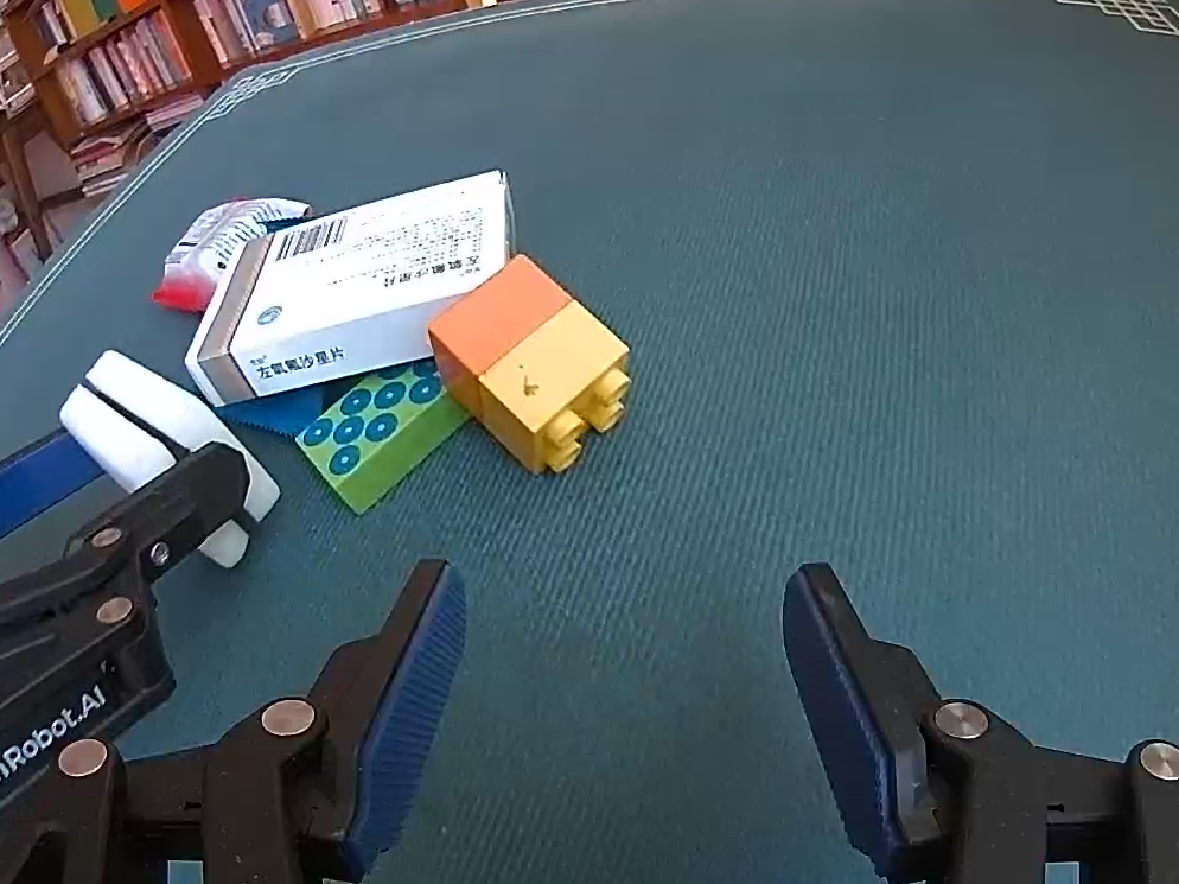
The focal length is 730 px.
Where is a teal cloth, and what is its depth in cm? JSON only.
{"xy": [996, 296], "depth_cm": 19.3}
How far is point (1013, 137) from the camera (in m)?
0.244
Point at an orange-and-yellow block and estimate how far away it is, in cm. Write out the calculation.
Location: (522, 355)
Endpoints: (461, 298), (601, 431)
Size in pixels = √((601 - 461)² + (431 - 298)²) = 193 px
True size ≈ 4.9 cm
Depth = focal length × true size / size in pixels = 730 × 4.9 / 193 = 18.5 cm
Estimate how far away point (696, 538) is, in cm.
16.6
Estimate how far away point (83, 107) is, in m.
1.691
